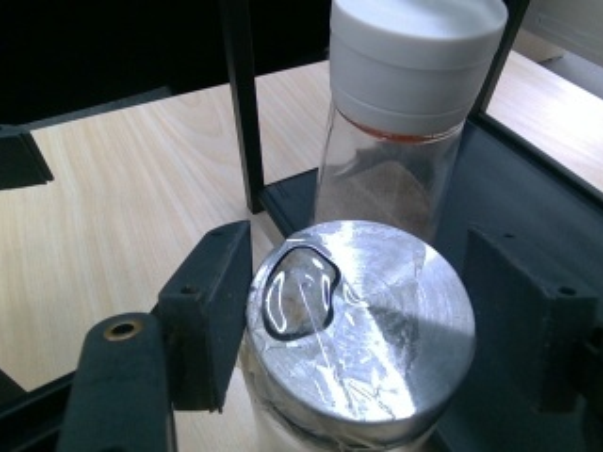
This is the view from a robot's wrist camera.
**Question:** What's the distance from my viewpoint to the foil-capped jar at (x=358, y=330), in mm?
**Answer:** 64

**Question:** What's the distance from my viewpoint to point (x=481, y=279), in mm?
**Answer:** 76

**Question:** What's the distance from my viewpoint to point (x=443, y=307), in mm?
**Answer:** 65

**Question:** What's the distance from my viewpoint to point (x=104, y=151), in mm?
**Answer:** 232

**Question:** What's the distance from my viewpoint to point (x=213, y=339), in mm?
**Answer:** 59

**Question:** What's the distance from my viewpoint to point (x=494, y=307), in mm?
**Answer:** 70

